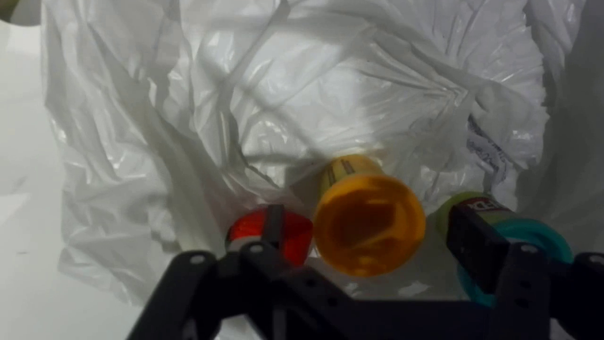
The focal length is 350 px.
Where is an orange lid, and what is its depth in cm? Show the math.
Pixel: (368, 226)
Opposite edges: (329, 264), (394, 178)
Apparent span = √((394 - 329)² + (264 - 178)²) = 108 px
True span ≈ 5.0 cm
Depth = focal length · true span / apparent span = 350 · 5.0 / 108 = 16.2 cm
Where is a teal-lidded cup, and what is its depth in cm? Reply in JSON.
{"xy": [535, 235], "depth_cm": 15.9}
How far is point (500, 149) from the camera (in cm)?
19.4
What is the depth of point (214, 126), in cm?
17.3
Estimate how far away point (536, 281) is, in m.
0.094
